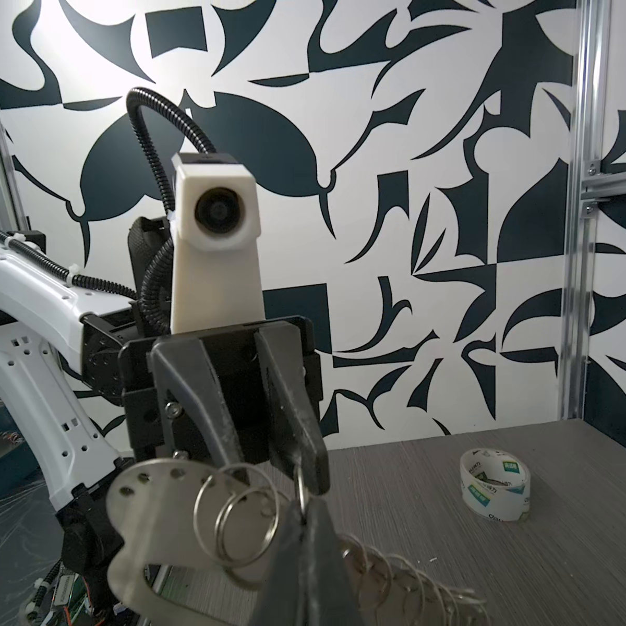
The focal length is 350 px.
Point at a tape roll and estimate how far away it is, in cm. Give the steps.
Pixel: (493, 472)
Edge pixels: (495, 449), (495, 519)
Apparent span = 519 - 449 = 70 px
True span ≈ 9.6 cm
Depth = focal length × true span / apparent span = 350 × 9.6 / 70 = 48.0 cm
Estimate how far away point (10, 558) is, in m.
0.50
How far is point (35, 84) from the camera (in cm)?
60.4
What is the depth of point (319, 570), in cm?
6.8
